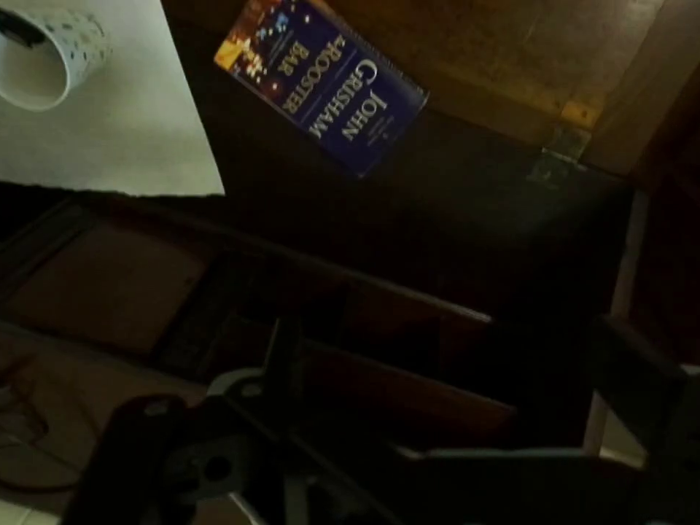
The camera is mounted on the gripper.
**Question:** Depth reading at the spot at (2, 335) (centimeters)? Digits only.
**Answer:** 46.6

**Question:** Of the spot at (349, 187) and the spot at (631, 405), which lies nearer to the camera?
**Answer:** spot at (631, 405)

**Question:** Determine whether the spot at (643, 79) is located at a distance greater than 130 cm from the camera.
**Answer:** nope

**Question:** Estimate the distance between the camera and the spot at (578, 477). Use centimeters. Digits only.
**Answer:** 9.1

